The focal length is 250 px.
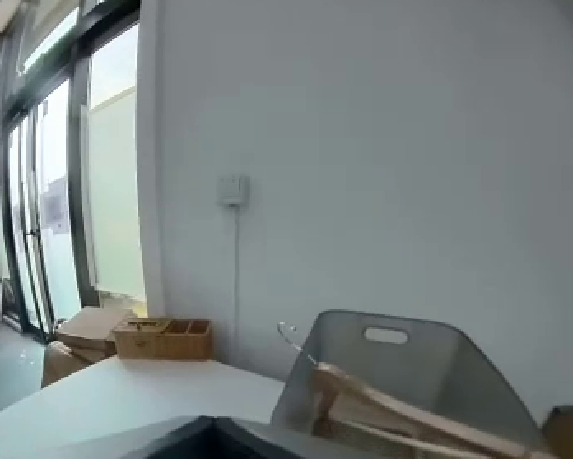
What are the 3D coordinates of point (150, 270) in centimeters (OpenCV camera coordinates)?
(-47.7, 13.2, 78.8)

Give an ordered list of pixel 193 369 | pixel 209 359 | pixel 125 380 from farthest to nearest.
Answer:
1. pixel 209 359
2. pixel 193 369
3. pixel 125 380

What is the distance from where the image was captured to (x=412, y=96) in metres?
0.62

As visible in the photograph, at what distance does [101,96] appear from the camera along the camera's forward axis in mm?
1318

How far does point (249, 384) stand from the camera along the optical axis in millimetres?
545

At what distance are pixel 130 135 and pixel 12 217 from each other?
80.93 inches

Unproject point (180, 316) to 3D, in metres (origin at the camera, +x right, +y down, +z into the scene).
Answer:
(-0.367, 0.301, 0.780)

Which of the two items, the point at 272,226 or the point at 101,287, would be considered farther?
the point at 101,287

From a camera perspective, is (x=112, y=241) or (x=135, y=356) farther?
(x=112, y=241)

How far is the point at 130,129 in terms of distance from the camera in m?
1.23

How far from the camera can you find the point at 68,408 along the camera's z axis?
12.65 inches

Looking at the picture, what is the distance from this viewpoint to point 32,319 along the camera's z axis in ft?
5.41

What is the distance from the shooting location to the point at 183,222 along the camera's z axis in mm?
772

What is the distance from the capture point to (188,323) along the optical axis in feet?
2.36

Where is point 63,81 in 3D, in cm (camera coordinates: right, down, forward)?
(-160.0, -131.5, 141.0)

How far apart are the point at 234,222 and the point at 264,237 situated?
0.10 metres

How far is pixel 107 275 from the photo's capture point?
1306 millimetres

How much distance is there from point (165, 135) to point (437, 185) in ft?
2.63

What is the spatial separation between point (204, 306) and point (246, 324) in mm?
155

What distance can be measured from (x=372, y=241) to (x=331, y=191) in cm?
15.9

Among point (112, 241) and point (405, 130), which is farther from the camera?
point (112, 241)

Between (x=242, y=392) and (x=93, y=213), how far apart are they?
1.51m

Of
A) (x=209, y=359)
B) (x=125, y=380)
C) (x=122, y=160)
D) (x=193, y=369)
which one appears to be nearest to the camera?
(x=125, y=380)
